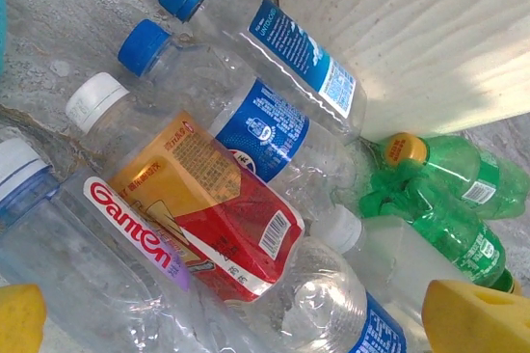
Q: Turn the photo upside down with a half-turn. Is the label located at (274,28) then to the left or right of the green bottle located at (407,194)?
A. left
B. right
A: B
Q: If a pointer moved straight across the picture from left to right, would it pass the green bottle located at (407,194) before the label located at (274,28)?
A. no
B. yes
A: A
